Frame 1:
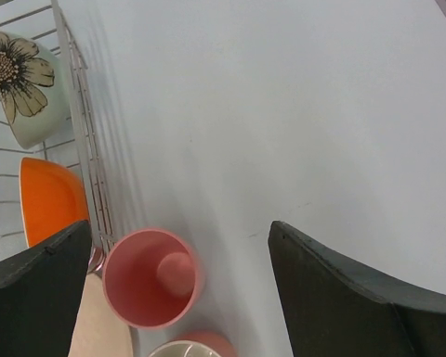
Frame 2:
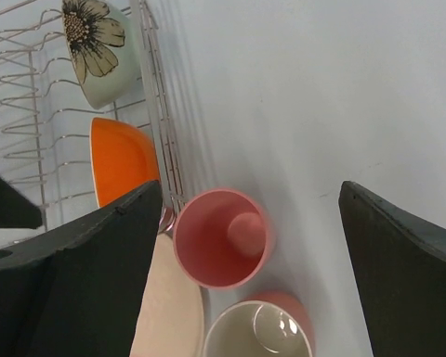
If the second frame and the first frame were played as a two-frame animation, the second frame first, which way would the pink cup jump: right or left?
left
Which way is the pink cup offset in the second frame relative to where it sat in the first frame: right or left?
right
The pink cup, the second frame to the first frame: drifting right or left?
left
